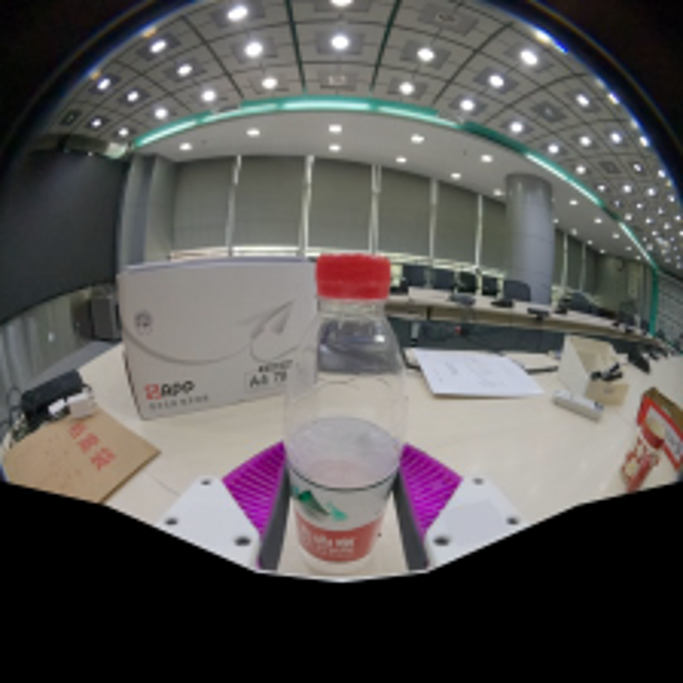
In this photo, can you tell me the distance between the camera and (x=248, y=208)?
13.827 feet

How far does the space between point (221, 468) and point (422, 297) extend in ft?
5.85

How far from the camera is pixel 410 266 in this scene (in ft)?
15.36

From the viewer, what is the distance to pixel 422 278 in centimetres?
473.6

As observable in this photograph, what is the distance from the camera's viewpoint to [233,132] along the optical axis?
9.066 ft

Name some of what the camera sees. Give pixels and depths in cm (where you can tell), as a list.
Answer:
- pale counter (504, 428): 35.2 cm
- red-and-white package (650, 440)
- clear plastic bottle (358, 330)
- flat brown packet (83, 446)
- white cardboard box (221, 346): 35.0 cm

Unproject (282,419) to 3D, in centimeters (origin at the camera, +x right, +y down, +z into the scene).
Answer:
(-8.9, 11.5, 37.0)

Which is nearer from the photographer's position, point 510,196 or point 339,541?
point 339,541

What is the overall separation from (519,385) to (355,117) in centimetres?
366.5

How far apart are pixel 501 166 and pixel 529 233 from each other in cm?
124.3

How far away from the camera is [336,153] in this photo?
396.4 centimetres

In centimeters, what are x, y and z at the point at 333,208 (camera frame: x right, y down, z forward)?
(-17.5, -246.3, 458.3)

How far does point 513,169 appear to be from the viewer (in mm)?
3035

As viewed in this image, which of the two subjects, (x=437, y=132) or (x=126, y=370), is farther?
(x=437, y=132)

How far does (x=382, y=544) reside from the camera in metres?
0.18

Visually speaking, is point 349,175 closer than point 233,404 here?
No

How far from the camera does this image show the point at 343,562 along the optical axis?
139 mm

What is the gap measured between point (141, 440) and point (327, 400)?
323 mm
